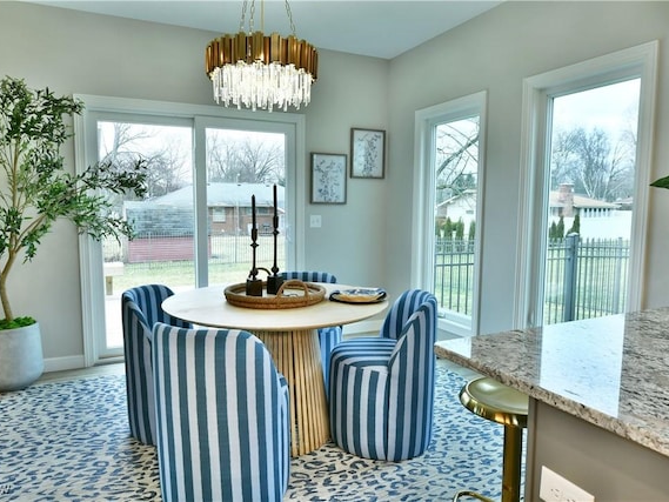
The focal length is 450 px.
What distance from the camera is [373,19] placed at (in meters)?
3.47

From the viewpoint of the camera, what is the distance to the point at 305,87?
2.45m

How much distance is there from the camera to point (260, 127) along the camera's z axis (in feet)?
12.9

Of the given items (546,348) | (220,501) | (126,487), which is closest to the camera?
(546,348)

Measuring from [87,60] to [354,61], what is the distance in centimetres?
228

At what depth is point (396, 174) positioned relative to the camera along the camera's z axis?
14.5 ft

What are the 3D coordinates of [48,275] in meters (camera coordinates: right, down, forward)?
(-2.16, 0.19, 3.32)

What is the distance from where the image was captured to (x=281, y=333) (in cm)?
222

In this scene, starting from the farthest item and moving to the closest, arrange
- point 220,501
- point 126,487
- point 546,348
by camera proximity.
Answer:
point 126,487 > point 220,501 > point 546,348

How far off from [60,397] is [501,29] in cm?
392

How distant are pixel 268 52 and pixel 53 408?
2.50m

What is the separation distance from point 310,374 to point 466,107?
2.46 metres

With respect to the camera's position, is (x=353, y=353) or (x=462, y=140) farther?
(x=462, y=140)

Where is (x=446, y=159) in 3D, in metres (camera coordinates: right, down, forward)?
(0.98, -0.80, 3.95)

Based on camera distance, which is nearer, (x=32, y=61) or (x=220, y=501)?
(x=220, y=501)

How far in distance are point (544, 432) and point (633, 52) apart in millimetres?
2349

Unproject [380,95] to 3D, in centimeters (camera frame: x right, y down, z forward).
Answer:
(45, -153, 442)

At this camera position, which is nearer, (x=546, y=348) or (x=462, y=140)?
(x=546, y=348)

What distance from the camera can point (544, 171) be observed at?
303cm

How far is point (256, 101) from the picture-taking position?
8.78 feet

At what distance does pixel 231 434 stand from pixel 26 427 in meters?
1.72

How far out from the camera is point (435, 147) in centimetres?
405

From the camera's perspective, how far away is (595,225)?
2.74 meters
